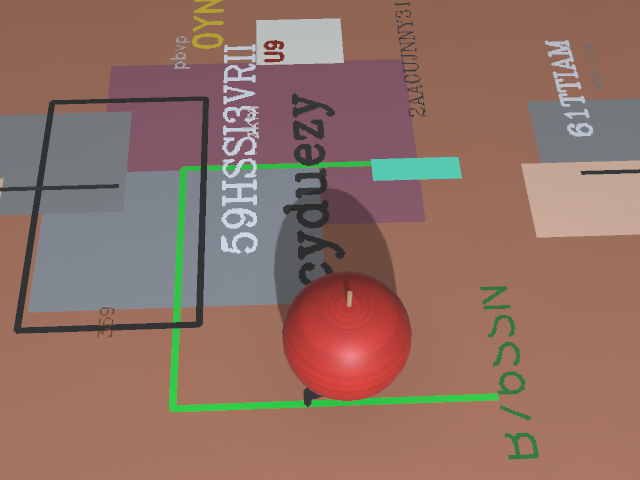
Let me check the distance from pixel [380, 294] to pixel [308, 325]. [millimetres] Tell me briefly. -> Approximately 38 millimeters.
What distance separates pixel [380, 294] from the camera? [millimetres] Tell me briefly. -> Approximately 458 millimeters.
Tell me if pixel [333, 302] is beyond 200 millimeters from the camera. Return a boolean. -> True
Estimate how far pixel [333, 392] lies from pixel [134, 439] in the physical scene. [millimetres] Tell me briefly. -> That's roughly 102 millimeters.
is pixel [134, 439] closer than 200 millimeters to the camera
Return a boolean. -> False
Quick one: depth of pixel [526, 264]? [millimetres] Tell me briefly. -> I'd say 535 millimeters.
Pixel [308, 325] — depth? [millimetres] Tell me briefly. -> It's roughly 450 millimeters from the lens.
Tell me the distance between the camera and pixel [333, 392]. [millimetres] Tell me briefly. -> The depth is 456 millimeters.
